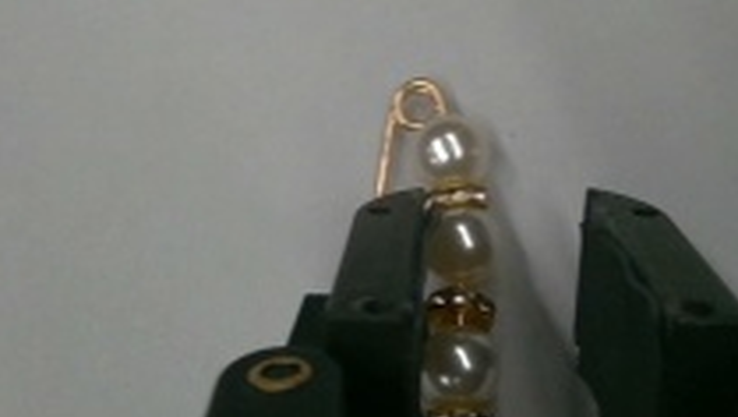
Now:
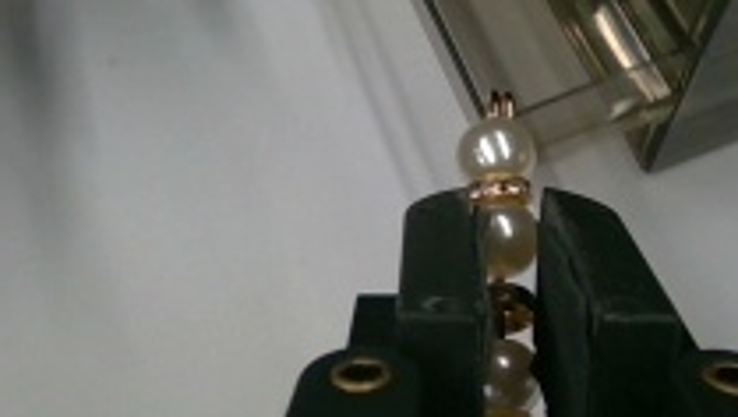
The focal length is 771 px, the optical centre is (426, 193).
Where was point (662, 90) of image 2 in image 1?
out of view
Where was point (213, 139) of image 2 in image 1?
out of view
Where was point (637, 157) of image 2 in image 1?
out of view
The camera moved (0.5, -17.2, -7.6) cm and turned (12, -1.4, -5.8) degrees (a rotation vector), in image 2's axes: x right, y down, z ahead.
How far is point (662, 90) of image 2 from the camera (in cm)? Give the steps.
Match in image 1: out of view, so can't triangulate
Depth by eye ≈ 23.2 cm
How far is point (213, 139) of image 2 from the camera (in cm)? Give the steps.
Match in image 1: out of view, so can't triangulate
Depth by eye ≈ 30.1 cm
